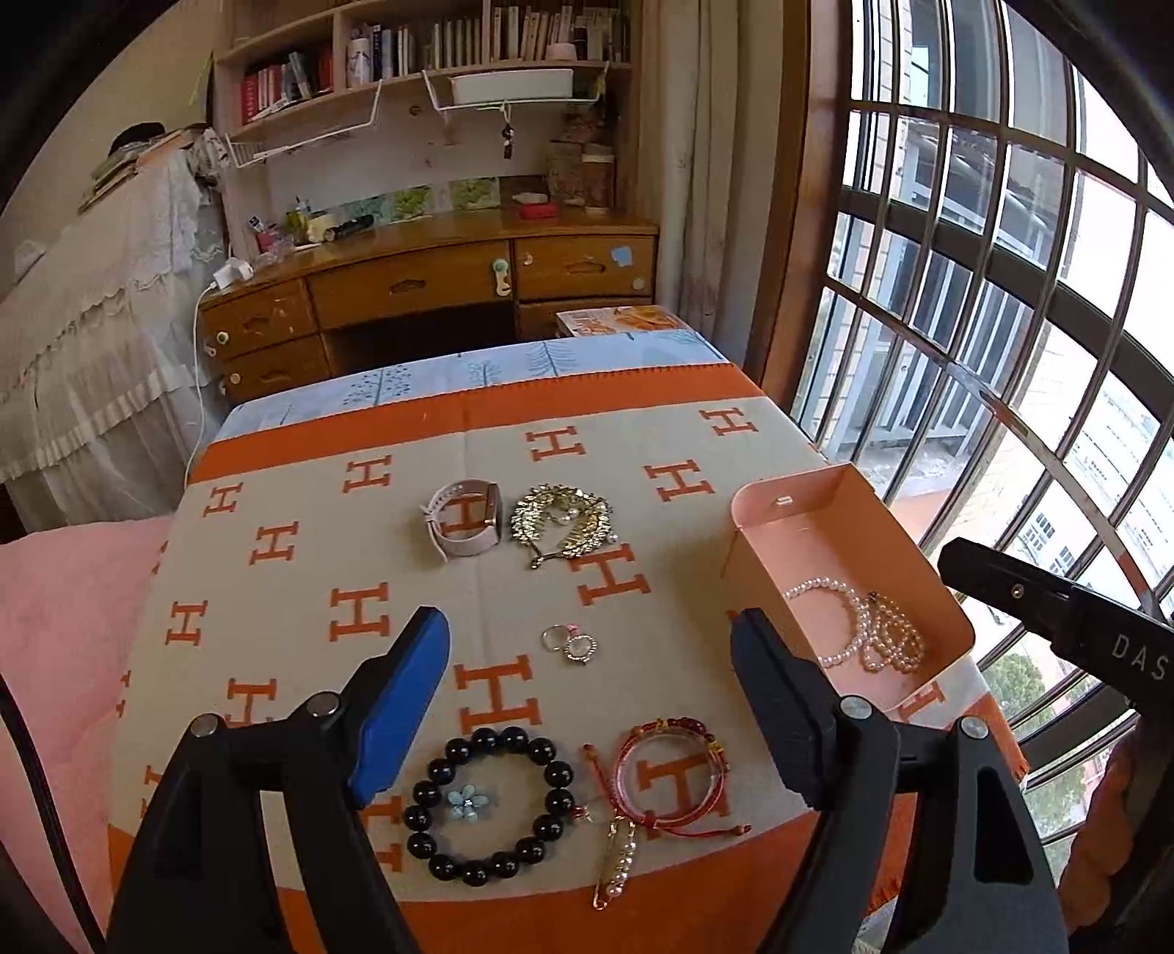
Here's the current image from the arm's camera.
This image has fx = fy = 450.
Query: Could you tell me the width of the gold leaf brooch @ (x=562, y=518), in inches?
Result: About 3.0 in
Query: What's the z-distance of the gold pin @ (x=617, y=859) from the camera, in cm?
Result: About 16.9 cm
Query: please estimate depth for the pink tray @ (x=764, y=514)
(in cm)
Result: About 32.0 cm
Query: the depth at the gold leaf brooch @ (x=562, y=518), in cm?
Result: About 33.3 cm
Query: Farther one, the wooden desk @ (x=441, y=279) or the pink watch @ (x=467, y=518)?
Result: The wooden desk
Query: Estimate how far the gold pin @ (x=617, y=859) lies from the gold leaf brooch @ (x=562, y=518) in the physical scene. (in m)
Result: About 0.233 m
